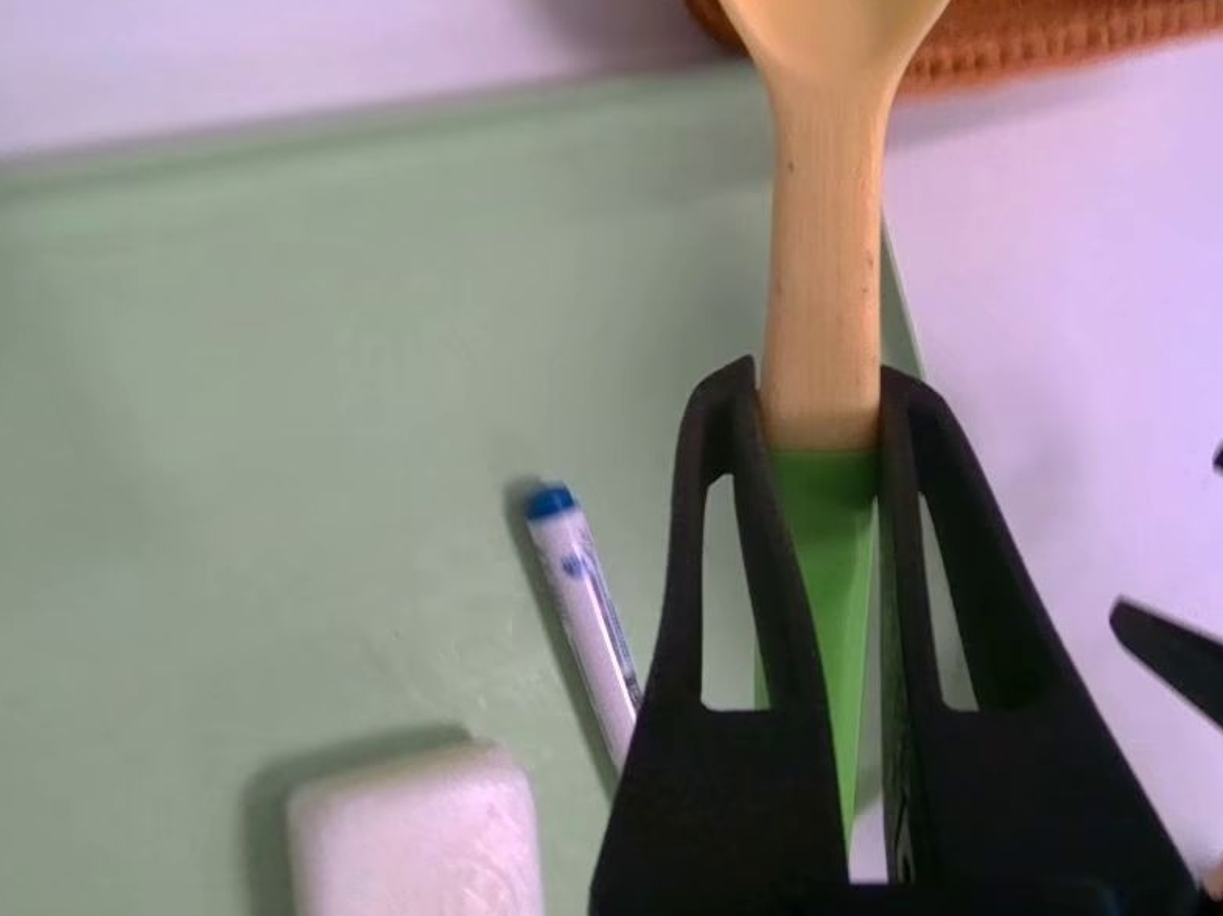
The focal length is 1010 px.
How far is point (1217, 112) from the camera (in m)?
0.559
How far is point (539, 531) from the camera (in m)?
0.298
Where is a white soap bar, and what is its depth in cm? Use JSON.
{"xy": [414, 828], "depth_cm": 25.8}
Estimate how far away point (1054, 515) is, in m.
0.459
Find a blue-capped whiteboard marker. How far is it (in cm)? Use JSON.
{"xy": [559, 532], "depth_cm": 29.8}
